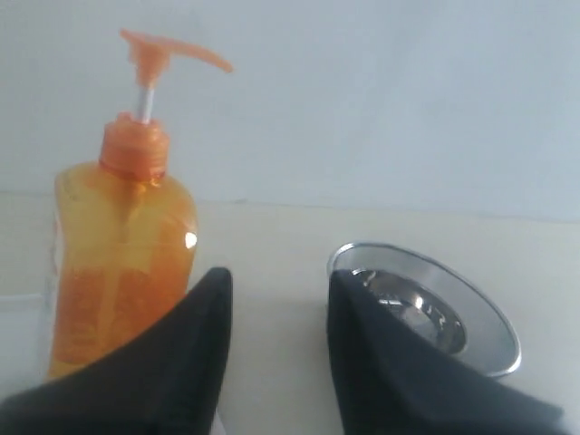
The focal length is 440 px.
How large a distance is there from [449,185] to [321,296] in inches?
18.07

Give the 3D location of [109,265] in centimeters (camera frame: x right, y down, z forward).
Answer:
(-9.8, 3.8, 24.7)

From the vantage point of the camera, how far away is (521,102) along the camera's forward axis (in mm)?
865

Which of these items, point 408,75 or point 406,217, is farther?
point 406,217

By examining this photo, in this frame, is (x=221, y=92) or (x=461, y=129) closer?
(x=221, y=92)

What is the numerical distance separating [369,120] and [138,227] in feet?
1.90

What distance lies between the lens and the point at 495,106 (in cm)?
84.4

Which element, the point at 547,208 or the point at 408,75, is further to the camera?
the point at 547,208

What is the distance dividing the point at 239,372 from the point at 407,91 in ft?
1.76

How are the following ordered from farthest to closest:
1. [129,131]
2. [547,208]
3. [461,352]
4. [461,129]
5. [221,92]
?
[547,208], [461,129], [221,92], [461,352], [129,131]

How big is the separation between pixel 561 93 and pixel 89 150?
2.848 ft

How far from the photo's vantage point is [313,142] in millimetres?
751

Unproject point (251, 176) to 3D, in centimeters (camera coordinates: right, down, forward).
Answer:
(-6.1, -3.5, 74.3)

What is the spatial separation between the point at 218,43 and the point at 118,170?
0.41 metres

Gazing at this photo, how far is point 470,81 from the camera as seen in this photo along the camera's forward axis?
793 millimetres

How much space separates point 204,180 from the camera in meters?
0.71

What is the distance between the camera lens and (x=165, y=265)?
262 mm

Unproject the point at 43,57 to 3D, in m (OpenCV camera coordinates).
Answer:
(-0.290, -0.166, 0.536)

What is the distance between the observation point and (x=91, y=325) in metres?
0.26

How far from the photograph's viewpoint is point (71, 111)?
0.58m

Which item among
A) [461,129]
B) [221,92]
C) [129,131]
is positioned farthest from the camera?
[461,129]

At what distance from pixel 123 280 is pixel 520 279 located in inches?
29.56

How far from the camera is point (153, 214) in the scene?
25.8 centimetres
